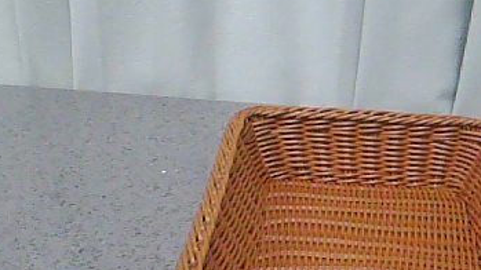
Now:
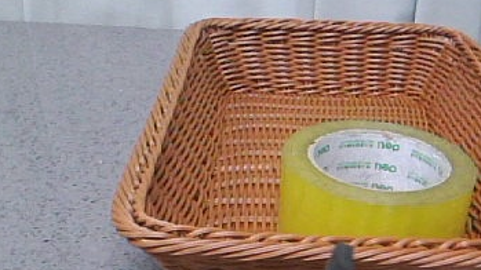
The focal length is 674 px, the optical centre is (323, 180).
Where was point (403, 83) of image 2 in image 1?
[443, 174]
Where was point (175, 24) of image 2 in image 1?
[219, 95]
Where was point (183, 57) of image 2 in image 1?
[226, 152]
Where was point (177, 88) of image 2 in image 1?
[219, 192]
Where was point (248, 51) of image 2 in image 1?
[290, 139]
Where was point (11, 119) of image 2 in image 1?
[57, 204]
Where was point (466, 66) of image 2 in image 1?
out of view
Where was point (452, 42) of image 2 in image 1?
out of view
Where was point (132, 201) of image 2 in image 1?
out of view
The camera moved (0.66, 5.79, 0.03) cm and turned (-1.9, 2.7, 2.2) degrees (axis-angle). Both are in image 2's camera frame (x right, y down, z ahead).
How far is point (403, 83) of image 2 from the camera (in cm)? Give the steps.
In image 1: (443, 174)
Lens distortion: small
Without the rotation = (443, 174) rotated by (1.9, -2.7, -2.2) degrees = (410, 148)
Disparity in y = 148 - 83 = 65 px
Pixels from centre = 148 - 180 = -32 px
Depth = (focal length * move down - pixels from centre * move ahead) / disparity = (674 * 5.79 - (-32) * 0.03) / 65 = (3902.46 - (-0.96)) / 65 = 3903.42 / 65 = 60.1 cm
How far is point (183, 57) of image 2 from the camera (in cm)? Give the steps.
In image 1: (226, 152)
Lens distortion: small
Without the rotation = (226, 152) rotated by (1.9, -2.7, -2.2) degrees = (192, 134)
Disparity in y = 134 - 57 = 77 px
Pixels from centre = 134 - 180 = -46 px
Depth = (focal length * move down - pixels from centre * move ahead) / disparity = (674 * 5.79 - (-46) * 0.03) / 77 = (3902.46 - (-1.38)) / 77 = 3903.84 / 77 = 50.7 cm
